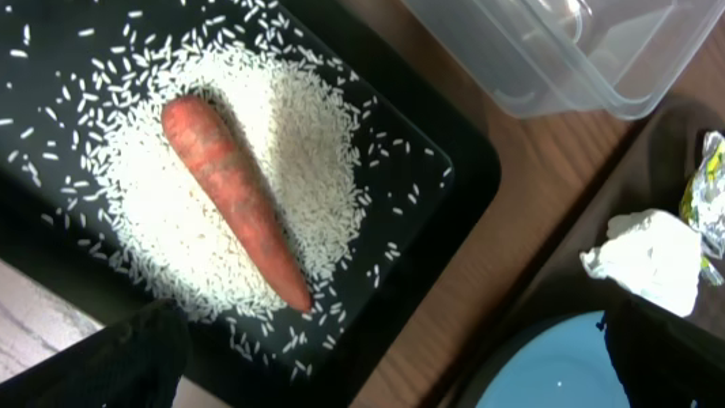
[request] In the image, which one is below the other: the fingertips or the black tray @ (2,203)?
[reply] the fingertips
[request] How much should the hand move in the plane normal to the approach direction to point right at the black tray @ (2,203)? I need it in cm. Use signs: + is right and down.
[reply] [-18.6, 3.6]
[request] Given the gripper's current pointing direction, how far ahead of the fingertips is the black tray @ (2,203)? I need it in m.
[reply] 0.108
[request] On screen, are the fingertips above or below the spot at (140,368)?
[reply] above
